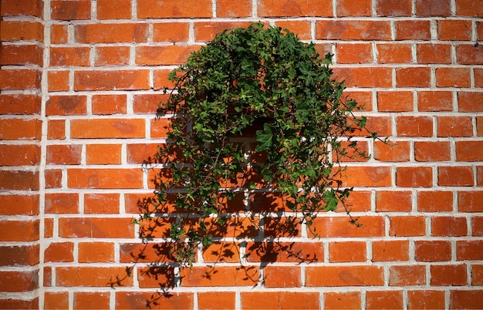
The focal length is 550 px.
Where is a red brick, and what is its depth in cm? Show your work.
Location: (284, 252)
Endpoints: (245, 251), (323, 252)
Span in pixels = sqrt((323 - 245)**2 + (252 - 251)**2) = 78 px
Physical span ~ 23.0 cm
Distance = focal length * physical span / span in pixels = 550 * 23.0 / 78 = 162.2 cm
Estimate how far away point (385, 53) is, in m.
1.645
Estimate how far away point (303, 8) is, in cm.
164.5
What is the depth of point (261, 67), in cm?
146.4
